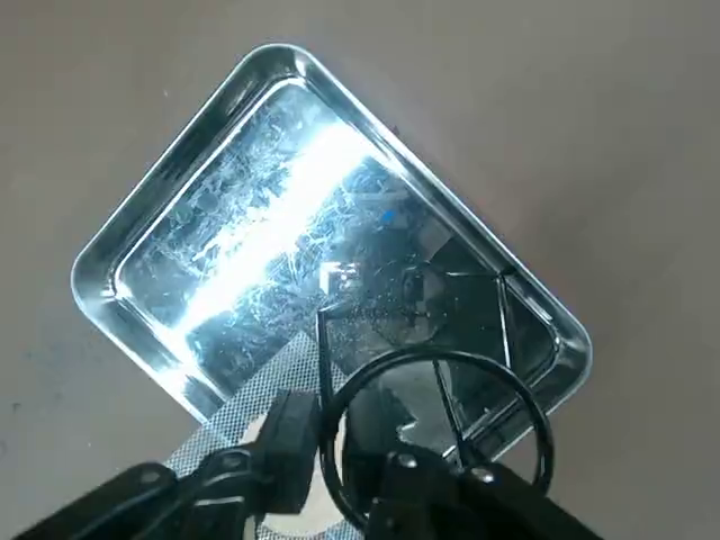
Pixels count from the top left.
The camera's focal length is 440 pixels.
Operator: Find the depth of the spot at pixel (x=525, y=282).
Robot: The estimated depth of the spot at pixel (x=525, y=282) from the camera is 25.5 cm.
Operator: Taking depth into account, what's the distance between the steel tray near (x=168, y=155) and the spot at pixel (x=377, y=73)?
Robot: The spot at pixel (x=377, y=73) lies at a distance from the steel tray near (x=168, y=155) of about 12.8 cm.
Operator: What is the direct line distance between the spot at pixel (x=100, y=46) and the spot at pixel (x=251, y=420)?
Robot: Between the spot at pixel (x=100, y=46) and the spot at pixel (x=251, y=420), the distance is 24.4 cm.
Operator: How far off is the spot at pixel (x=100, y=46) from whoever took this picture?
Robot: The distance between the lens and the spot at pixel (x=100, y=46) is 25.9 cm.
